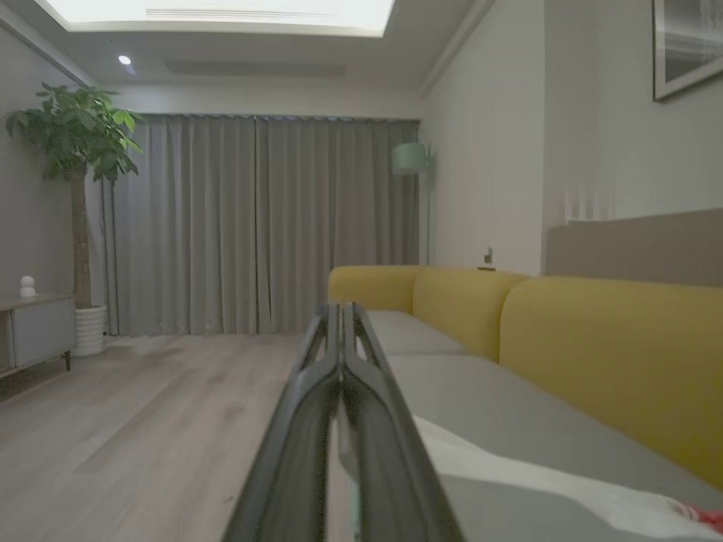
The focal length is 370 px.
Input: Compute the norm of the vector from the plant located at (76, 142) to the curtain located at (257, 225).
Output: They're about 149.1 cm apart.
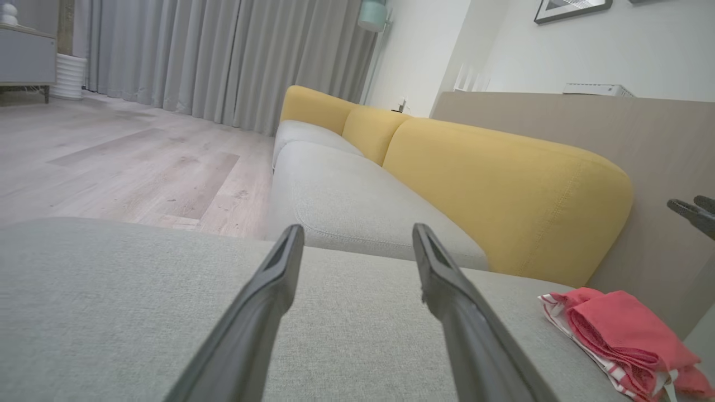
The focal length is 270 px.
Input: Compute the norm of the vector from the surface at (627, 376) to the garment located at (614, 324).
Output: They're about 6.3 cm apart.
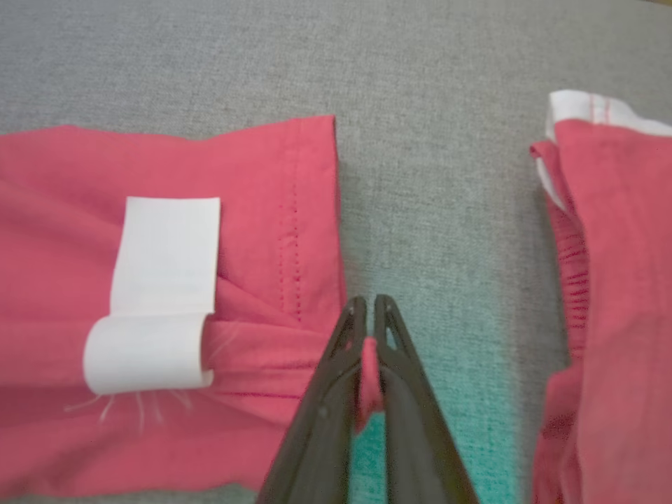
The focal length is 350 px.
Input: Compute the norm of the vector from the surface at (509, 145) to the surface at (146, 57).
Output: They're about 16.1 cm apart.
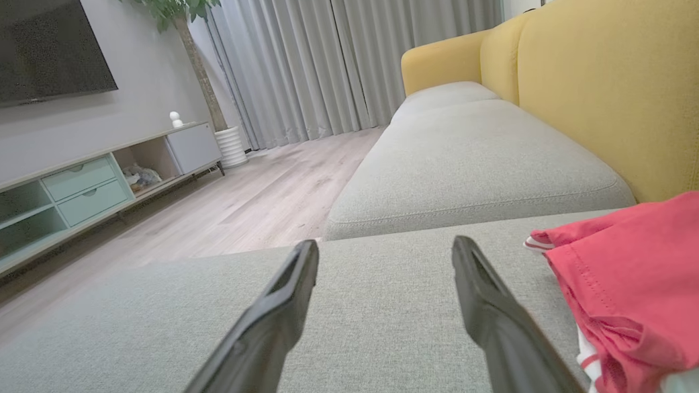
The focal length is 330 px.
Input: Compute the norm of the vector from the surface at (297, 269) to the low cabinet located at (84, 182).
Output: They're about 239.8 cm apart.
